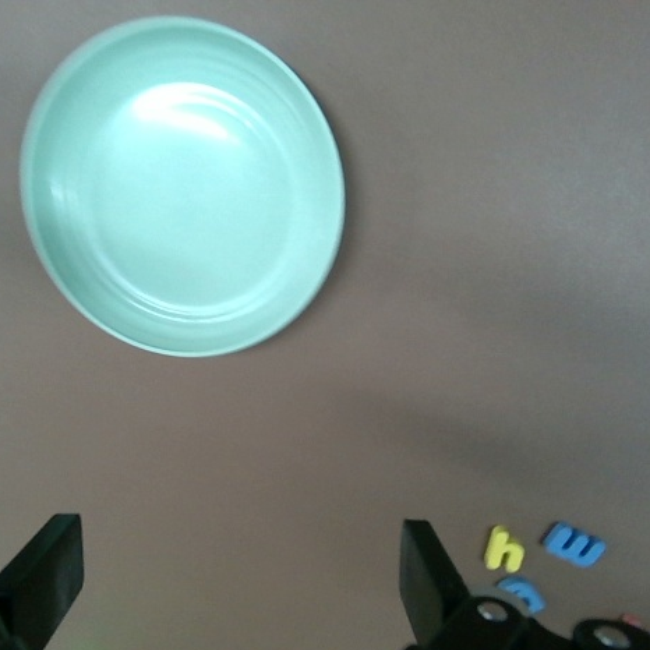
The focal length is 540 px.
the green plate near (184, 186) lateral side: left
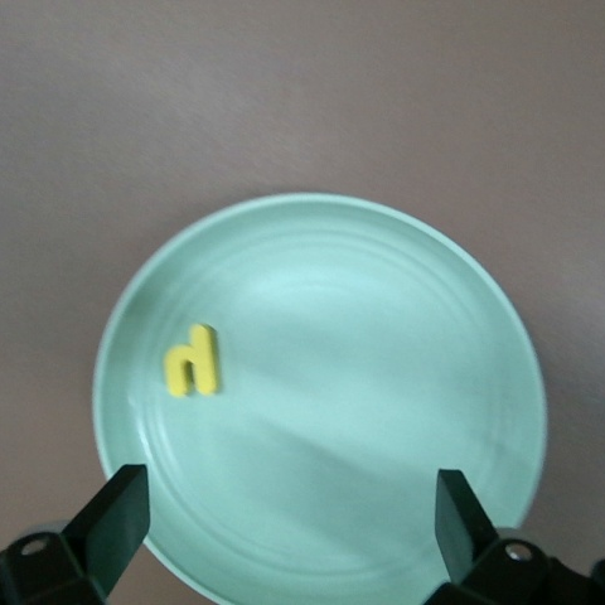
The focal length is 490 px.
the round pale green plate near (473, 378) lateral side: right
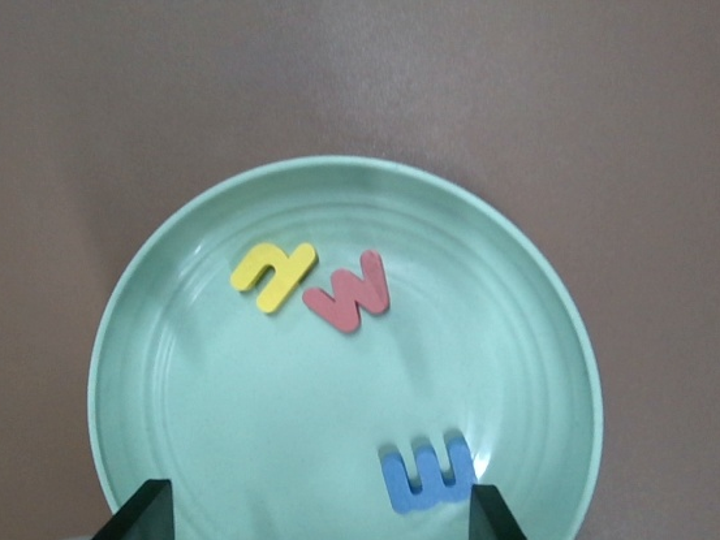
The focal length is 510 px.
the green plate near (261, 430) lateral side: left
